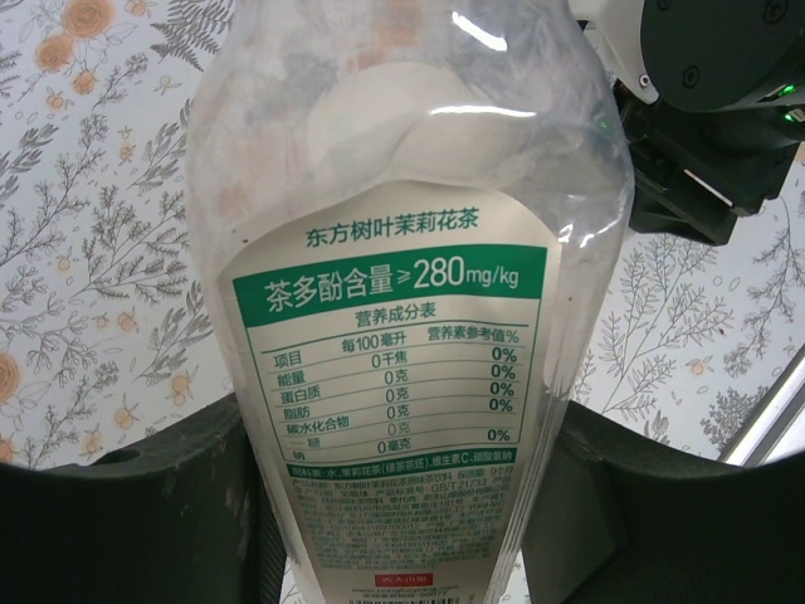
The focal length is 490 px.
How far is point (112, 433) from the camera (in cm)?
35.0
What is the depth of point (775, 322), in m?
0.33
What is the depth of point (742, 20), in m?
0.13
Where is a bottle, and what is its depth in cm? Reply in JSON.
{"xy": [462, 242], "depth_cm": 6.3}
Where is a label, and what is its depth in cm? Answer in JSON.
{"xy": [390, 313], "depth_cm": 6.6}
